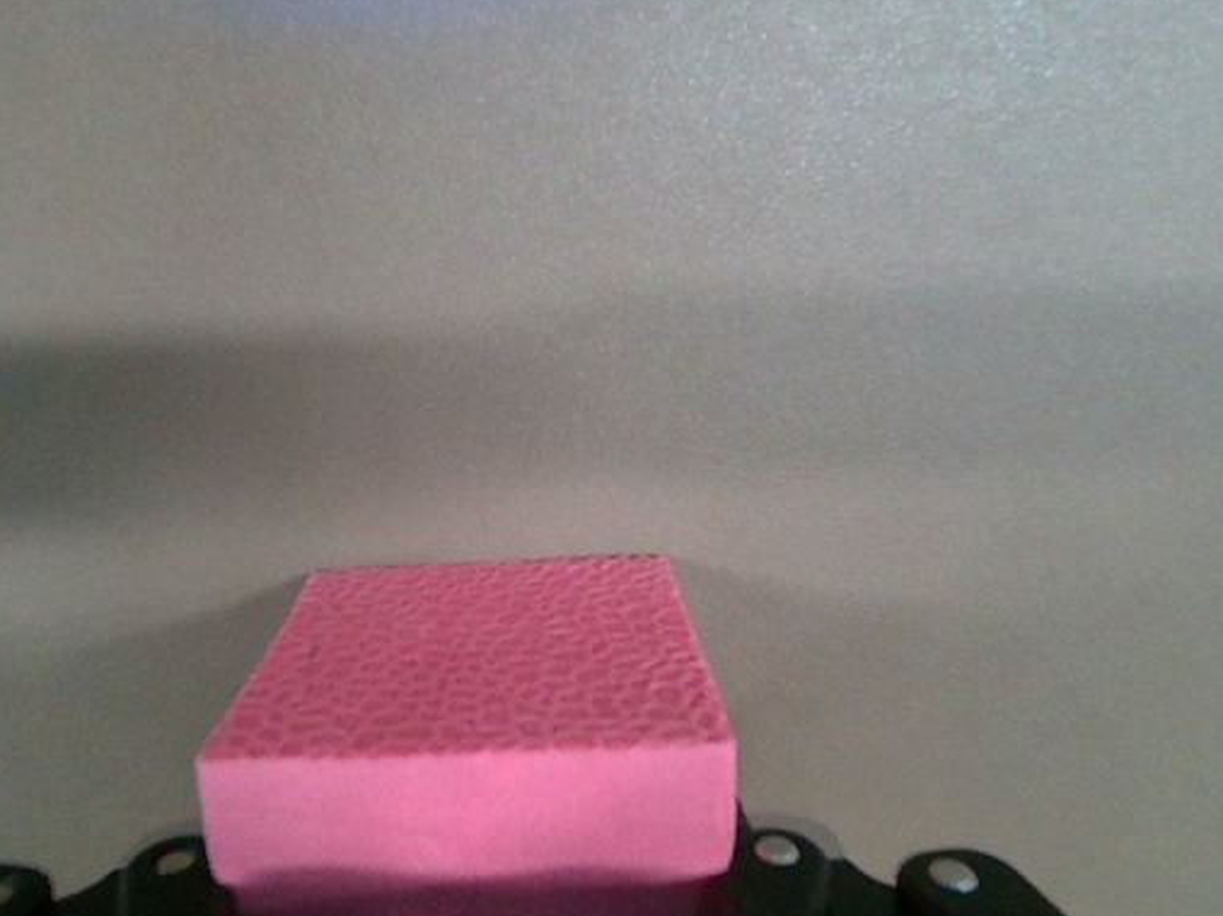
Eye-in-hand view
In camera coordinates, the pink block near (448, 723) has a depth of 110 millimeters.
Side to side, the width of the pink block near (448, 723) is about 60 millimeters.
